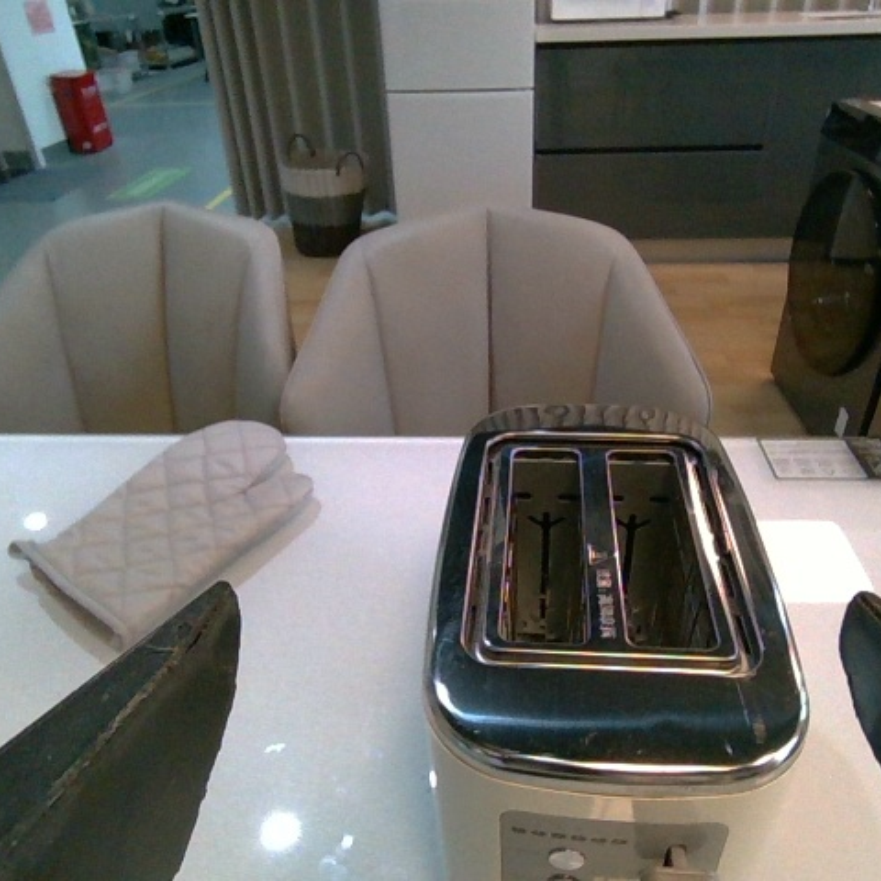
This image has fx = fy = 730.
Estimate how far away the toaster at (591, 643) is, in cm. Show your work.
Real span ≈ 14.5 cm
Endpoints: (428, 643), (791, 643)
Span in pixels = 791 - 428 = 363 px
Depth = focal length * real span / span in pixels = 730 * 14.5 / 363 = 29.2 cm
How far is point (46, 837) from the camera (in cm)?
6.2
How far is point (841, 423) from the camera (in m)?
1.971
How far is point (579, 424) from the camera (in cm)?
42.9
